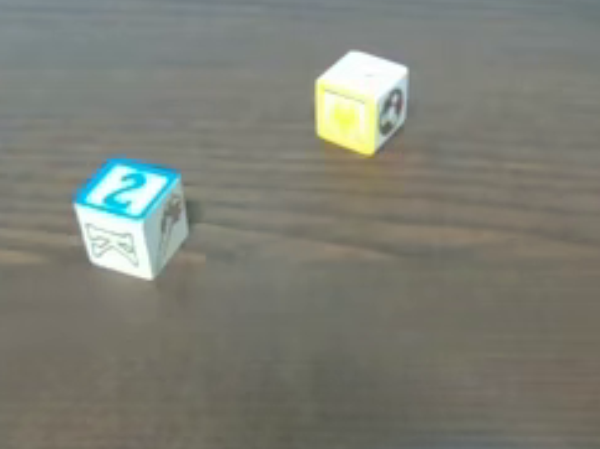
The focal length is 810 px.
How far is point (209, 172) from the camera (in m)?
0.351
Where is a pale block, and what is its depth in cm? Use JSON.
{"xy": [130, 202], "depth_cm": 28.7}
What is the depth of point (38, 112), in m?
0.380
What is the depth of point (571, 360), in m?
0.282
